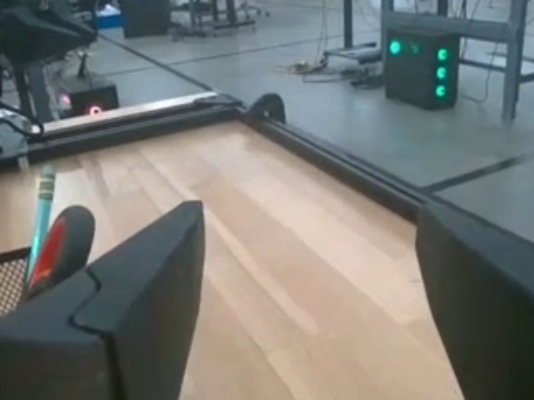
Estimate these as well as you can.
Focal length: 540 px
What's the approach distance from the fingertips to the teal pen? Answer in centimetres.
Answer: 18.4 centimeters
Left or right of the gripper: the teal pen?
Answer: left
